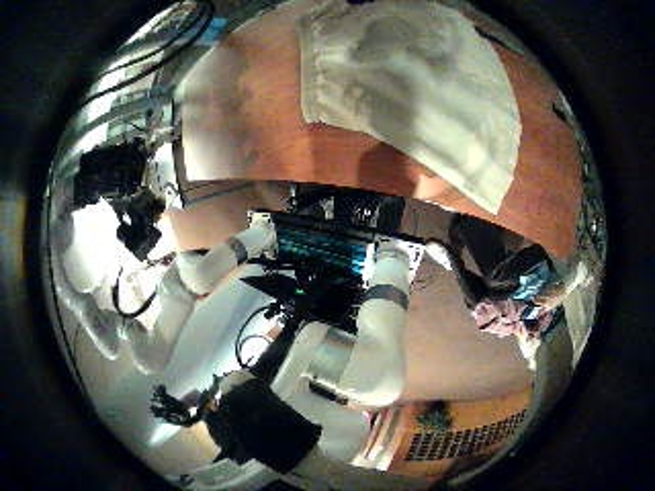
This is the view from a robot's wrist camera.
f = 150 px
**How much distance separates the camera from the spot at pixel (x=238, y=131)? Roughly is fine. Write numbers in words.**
Thirty-six centimetres.

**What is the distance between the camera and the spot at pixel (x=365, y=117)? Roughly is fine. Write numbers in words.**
Twenty-two centimetres.

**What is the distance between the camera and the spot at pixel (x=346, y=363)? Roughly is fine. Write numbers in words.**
Seventeen centimetres.

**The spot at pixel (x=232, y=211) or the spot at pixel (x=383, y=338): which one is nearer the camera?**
The spot at pixel (x=383, y=338).

